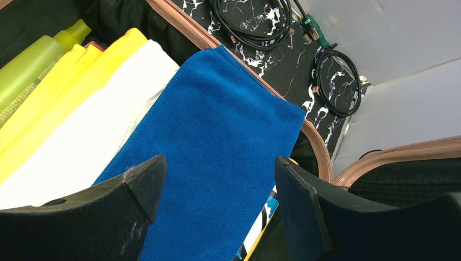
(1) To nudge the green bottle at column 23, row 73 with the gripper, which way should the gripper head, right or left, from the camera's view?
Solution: left
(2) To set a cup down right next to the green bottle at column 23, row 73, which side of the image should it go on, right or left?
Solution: left
